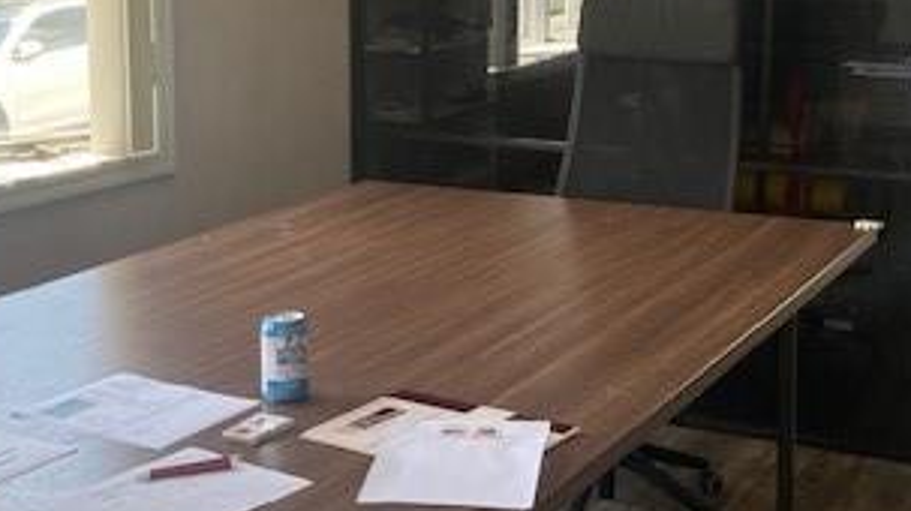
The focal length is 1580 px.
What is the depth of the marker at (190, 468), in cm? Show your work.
Edge pixels: (145, 473), (232, 459)
Actual span across the view ≈ 10.9 cm
Span in pixels = √((232 − 145)² + (473 − 459)²) = 88 px
Distance = focal length × actual span ÷ span in pixels = 1580 × 10.9 ÷ 88 = 195.7 cm
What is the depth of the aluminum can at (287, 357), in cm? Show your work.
Edge pixels: (284, 310), (286, 406)
Actual span across the view ≈ 13.5 cm
Span in pixels = √((286 − 284)² + (406 − 310)²) = 96 px
Distance = focal length × actual span ÷ span in pixels = 1580 × 13.5 ÷ 96 = 222.2 cm
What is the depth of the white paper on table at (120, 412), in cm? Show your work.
Edge pixels: (15, 415), (254, 403)
Actual span across the view ≈ 33.0 cm
Span in pixels = √((254 − 15)² + (415 − 403)²) = 239 px
Distance = focal length × actual span ÷ span in pixels = 1580 × 33.0 ÷ 239 = 218.2 cm
